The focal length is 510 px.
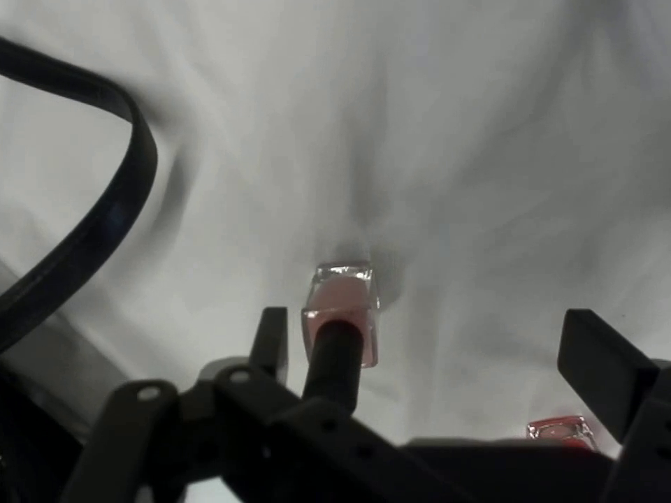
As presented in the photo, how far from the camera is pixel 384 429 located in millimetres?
253

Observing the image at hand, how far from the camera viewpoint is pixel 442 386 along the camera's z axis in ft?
0.79

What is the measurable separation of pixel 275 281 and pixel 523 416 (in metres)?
0.13

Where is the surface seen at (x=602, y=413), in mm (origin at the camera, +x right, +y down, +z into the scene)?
(71, 43, 137)

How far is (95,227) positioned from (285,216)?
7.7cm

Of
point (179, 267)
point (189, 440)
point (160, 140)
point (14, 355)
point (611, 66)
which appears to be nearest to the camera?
point (189, 440)

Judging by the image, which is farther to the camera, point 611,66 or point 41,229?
point 41,229

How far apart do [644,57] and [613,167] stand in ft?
0.13

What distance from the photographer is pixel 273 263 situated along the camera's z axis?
8.97 inches

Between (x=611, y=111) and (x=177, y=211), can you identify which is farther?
(x=177, y=211)

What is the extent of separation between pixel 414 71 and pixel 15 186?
17.9cm

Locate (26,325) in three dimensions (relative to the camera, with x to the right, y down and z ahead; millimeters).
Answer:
(-105, 25, 172)

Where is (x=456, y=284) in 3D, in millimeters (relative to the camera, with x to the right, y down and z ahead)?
(53, 14, 223)

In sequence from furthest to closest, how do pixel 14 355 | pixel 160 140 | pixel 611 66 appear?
1. pixel 14 355
2. pixel 160 140
3. pixel 611 66

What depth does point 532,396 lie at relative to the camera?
239 millimetres

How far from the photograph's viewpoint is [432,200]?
0.694 ft

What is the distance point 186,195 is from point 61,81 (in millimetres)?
65

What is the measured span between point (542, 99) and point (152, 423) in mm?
174

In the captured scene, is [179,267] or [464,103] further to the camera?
[179,267]

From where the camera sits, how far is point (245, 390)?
110mm

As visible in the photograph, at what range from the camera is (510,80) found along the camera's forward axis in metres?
0.19

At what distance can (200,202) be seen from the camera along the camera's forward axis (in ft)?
0.73

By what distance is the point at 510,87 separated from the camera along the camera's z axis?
0.635ft
